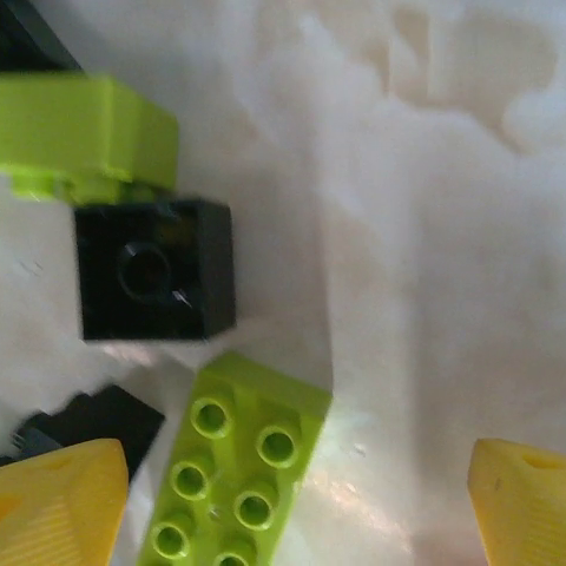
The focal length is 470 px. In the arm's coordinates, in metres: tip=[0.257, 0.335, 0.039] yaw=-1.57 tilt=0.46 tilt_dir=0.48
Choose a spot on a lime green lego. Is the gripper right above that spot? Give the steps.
Lime green lego: at (252, 419)
Where the gripper would land: (306, 448)
Offset right in the picture ≈ -0.012 m
Offset up in the picture ≈ 0.006 m
Picture right, in the arm's axes = (cos(yaw), sin(yaw)) = (cos(-1.57), sin(-1.57)) = (0.001, -1.000)
Picture up, in the arm's axes = (-sin(yaw), cos(yaw)) = (1.000, 0.001)
Move = offset right × picture right + offset up × picture up = -0.012 × (0.001, -1.000) + 0.006 × (1.000, 0.001) = (0.006, 0.012) m
New position = tip + move = (0.257, 0.335) + (0.006, 0.012) = (0.263, 0.347) m
Length of the move = √(0.006² + 0.012²) = 0.013 m
Lined up (within 0.02 m)? 0.013 < 0.02, so yes
